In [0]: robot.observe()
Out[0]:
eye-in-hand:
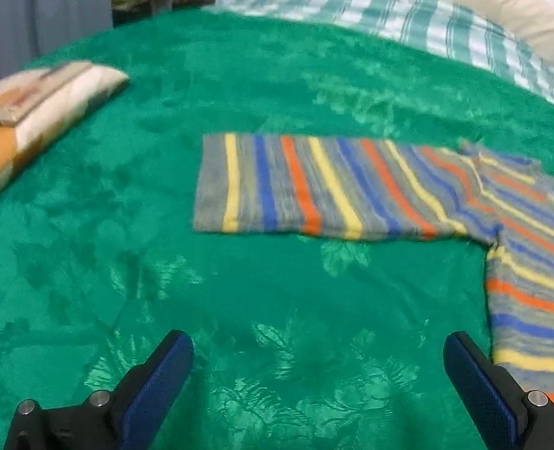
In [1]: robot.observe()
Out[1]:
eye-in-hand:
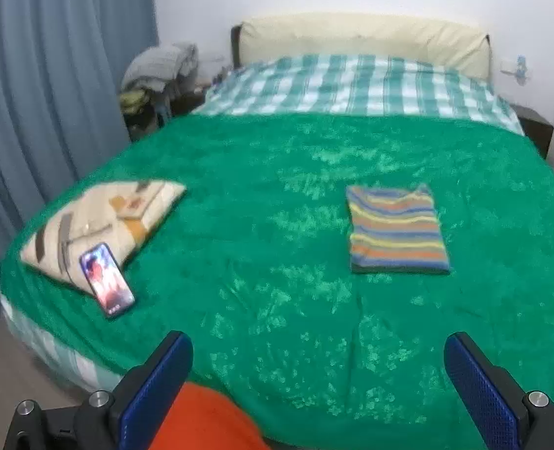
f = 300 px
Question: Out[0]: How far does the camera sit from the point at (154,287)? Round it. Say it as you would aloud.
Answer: eighteen centimetres

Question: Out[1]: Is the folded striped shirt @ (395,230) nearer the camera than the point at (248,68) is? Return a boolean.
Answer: true

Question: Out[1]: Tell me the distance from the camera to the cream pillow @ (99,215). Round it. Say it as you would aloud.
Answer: sixty-six centimetres

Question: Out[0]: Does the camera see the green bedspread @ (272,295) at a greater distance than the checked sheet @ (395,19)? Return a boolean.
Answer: false

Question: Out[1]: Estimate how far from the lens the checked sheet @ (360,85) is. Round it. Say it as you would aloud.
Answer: one hundred forty-one centimetres

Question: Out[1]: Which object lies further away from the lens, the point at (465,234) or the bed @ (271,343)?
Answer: the point at (465,234)

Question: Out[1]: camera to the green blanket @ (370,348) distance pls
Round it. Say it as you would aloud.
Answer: thirty-nine centimetres

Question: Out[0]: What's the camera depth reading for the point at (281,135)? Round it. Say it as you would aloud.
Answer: twenty-eight centimetres

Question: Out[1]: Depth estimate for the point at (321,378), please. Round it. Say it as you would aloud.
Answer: thirty-seven centimetres

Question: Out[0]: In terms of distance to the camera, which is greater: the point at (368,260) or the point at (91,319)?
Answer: the point at (368,260)

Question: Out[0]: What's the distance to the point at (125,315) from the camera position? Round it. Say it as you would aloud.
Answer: sixteen centimetres

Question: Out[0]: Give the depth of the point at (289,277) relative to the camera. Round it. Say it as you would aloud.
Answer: nineteen centimetres

